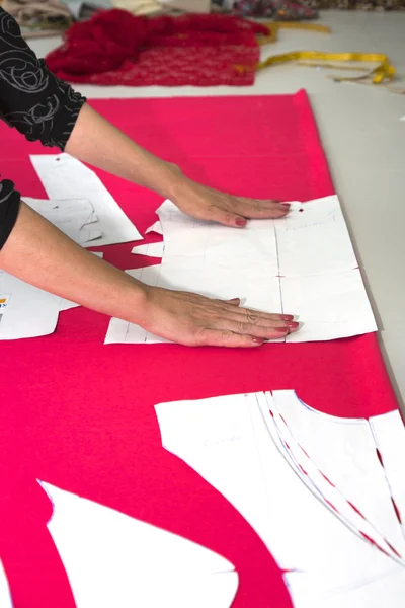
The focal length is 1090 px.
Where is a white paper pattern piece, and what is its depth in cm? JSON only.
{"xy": [271, 267], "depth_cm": 127.0}
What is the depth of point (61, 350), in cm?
117.4
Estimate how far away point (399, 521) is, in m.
0.983
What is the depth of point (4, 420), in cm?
109.9
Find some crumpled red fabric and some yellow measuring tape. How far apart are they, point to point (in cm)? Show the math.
Crumpled red fabric: pixel (151, 35), depth ≈ 204.3 cm
Yellow measuring tape: pixel (324, 57), depth ≈ 195.9 cm
Gap across the image ≈ 32.1 cm
Depth gap = 204.3 - 195.9 = 8.4 cm
Distance = √(gap across the image² + depth gap²) = √(32.1² + 8.4²) = 33.2 cm
